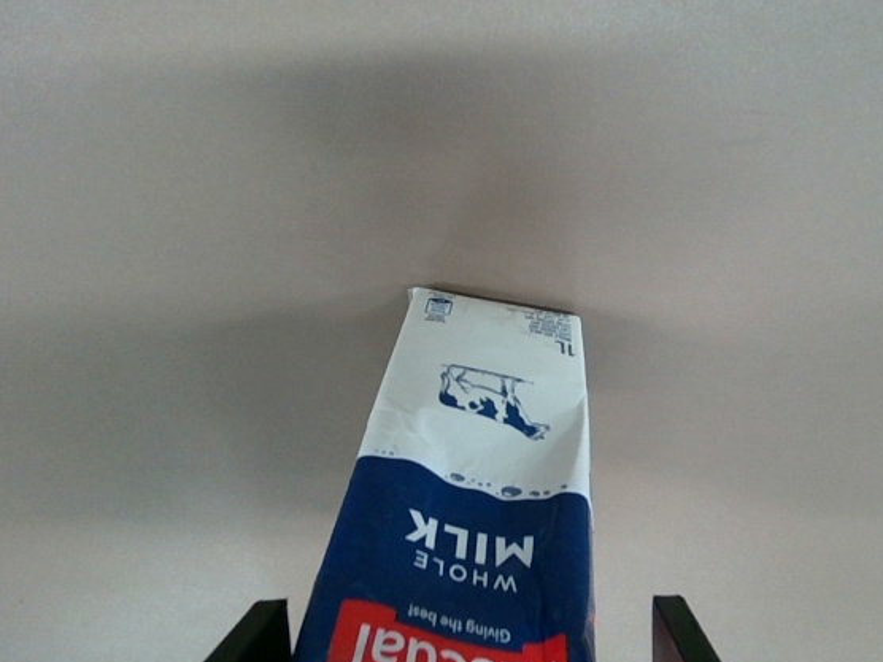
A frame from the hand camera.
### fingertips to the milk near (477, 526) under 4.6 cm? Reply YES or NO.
YES

